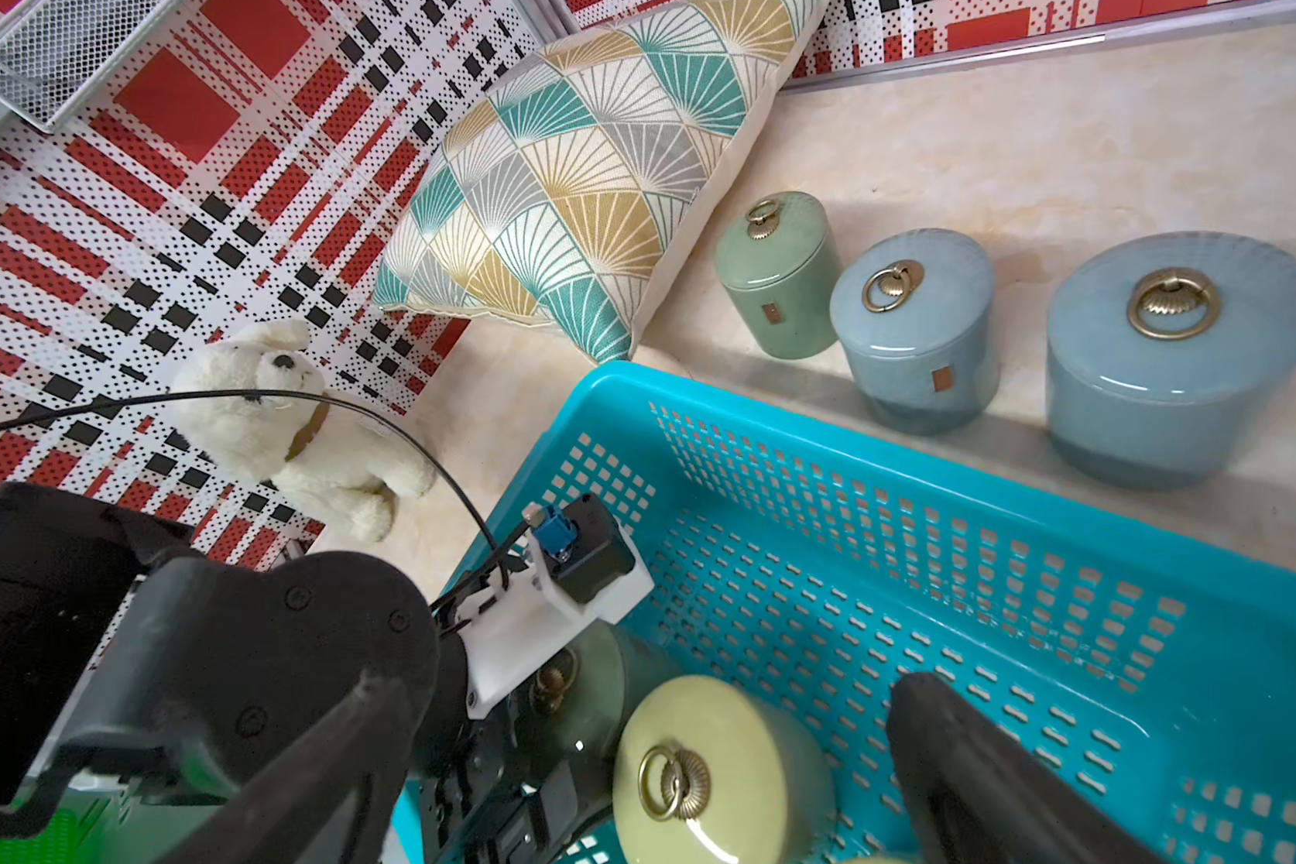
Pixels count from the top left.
> how wide the green canister at 780,267 is? No need to be exact.
8 cm
> Which is the more distant of the turquoise basket and the green canister at 780,267?
the green canister
> Give me the depth of the tea canister at 1188,319. No need to be exact.
20 cm
> Distance between the green canister at 780,267 and the tea canister at 1188,319 please
No need to be exact.
19 cm
